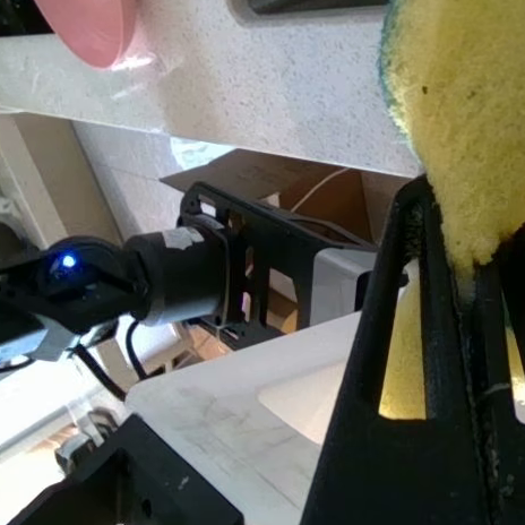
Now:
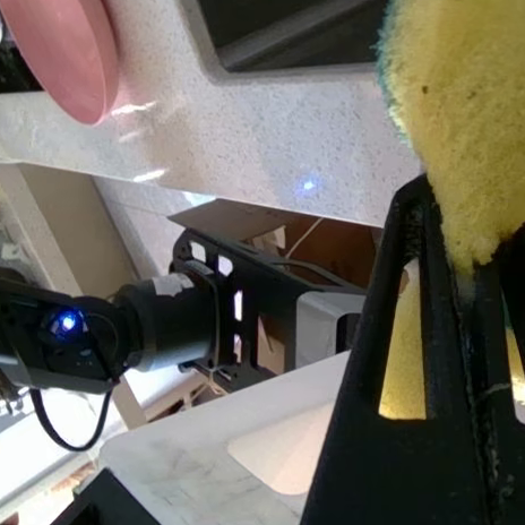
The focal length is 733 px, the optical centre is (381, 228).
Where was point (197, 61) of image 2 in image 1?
[225, 1]
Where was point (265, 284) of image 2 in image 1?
[279, 240]
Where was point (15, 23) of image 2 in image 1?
out of view
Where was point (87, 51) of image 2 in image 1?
out of view
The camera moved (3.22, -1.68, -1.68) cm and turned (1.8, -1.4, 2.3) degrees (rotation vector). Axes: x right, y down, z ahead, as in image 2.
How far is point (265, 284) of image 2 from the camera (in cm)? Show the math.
Match in image 1: (279, 240)
Lens distortion: small
With the camera's turn undone = (279, 240) rotated by (-1.8, 1.4, -2.3) degrees = (298, 267)
Disparity in x = 298 - 265 = 33 px
Pixels from centre = 298 - 381 = -83 px
Depth = (focal length · move right - pixels from centre · move ahead) / disparity = (733 · 3.22 - (-83) · (-1.68)) / 33 = (2360.26 - 139.44) / 33 = 2220.82 / 33 = 67.3 cm
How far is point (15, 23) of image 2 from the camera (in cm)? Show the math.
Match in image 1: out of view, so can't triangulate
Depth ≈ 70.5 cm
